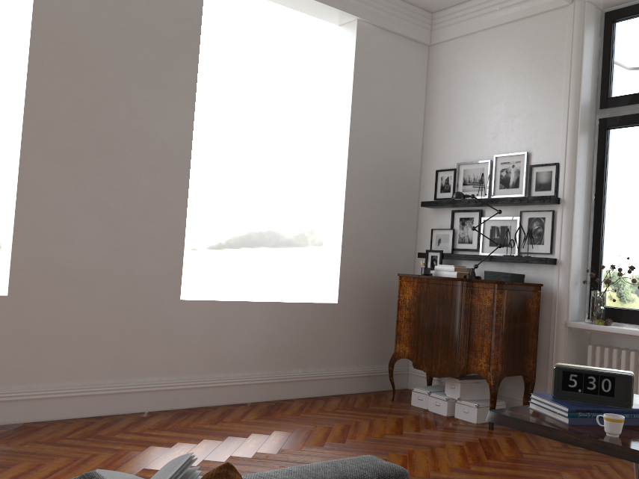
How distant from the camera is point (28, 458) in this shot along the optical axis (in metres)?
3.90

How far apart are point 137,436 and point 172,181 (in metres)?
1.97

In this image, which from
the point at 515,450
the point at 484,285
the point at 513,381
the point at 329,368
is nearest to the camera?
the point at 515,450

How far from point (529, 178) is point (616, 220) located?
0.82 metres

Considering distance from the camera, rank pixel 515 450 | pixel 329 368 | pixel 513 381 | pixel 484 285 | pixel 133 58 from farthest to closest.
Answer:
pixel 329 368
pixel 513 381
pixel 484 285
pixel 133 58
pixel 515 450

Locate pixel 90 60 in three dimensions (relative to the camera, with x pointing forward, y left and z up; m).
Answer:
(4.92, 1.68, 1.31)

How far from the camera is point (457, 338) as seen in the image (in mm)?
5568

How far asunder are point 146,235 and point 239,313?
107 centimetres

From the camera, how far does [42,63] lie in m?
4.72

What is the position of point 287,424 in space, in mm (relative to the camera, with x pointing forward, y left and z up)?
(5070, 244, -1417)

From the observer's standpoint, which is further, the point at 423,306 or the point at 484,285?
the point at 423,306

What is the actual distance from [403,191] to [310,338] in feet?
6.09

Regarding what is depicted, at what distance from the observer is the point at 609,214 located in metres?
5.59

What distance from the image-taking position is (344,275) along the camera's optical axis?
6416 mm

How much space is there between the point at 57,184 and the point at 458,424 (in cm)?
363

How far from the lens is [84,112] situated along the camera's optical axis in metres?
4.90

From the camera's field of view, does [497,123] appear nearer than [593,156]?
No

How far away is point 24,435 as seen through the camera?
4.36 m

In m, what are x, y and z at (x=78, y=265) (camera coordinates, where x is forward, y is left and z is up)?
(4.89, 1.75, -0.19)

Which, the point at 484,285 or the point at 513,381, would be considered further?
the point at 513,381

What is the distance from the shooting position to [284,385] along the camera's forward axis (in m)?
5.98

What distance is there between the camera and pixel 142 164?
17.0 ft

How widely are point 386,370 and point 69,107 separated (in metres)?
3.89
